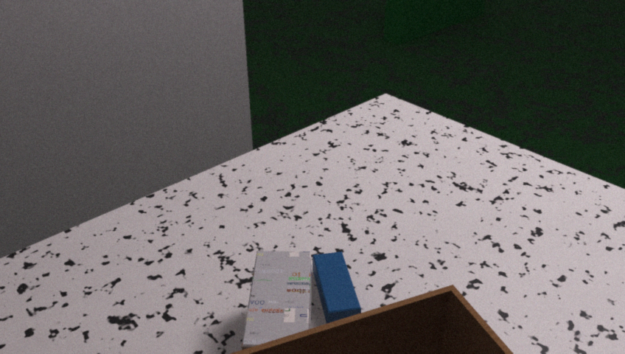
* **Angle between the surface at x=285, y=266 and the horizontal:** 0°
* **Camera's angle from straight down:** 57°
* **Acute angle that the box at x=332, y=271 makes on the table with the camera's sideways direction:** 80°
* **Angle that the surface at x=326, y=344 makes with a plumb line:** 0°
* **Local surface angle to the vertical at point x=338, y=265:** 90°
